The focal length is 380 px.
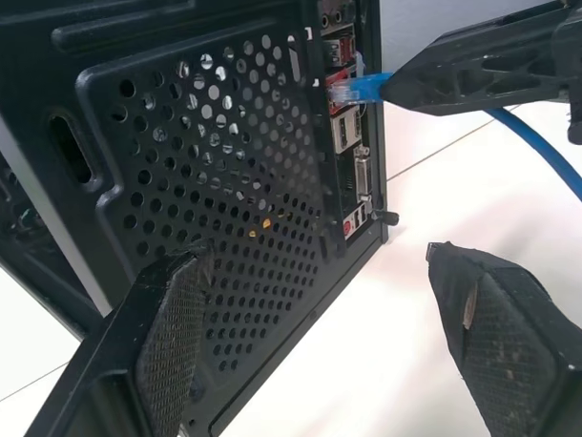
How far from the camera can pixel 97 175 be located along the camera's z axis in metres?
0.111

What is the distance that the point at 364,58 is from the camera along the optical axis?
0.208 m

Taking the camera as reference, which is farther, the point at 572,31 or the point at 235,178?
the point at 235,178

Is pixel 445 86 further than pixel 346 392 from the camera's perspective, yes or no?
No

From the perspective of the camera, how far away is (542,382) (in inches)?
2.32

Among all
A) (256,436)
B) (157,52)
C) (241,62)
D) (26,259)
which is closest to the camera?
(157,52)

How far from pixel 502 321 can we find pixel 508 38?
10.2 cm

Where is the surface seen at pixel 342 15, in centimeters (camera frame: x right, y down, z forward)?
(2.5, -9.9, 18.4)

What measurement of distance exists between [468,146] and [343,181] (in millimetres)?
230

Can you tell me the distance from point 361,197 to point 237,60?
0.420ft

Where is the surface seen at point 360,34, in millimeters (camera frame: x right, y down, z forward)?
(37, -98, 200)

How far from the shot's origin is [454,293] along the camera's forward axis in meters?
0.087

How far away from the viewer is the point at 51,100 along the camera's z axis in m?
0.098

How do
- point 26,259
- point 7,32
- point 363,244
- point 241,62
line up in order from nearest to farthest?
point 7,32 → point 241,62 → point 363,244 → point 26,259

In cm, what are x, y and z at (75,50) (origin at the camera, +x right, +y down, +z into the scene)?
(-5.7, -4.5, 9.9)

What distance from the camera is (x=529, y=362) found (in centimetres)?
6.1

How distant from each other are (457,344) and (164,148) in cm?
10.3

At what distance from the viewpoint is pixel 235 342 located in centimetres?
17.1

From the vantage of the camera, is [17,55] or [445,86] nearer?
[17,55]

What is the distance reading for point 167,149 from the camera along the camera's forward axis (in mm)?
125

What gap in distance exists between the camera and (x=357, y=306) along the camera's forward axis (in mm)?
236

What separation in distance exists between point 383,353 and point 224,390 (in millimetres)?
88

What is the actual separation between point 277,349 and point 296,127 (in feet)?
0.380
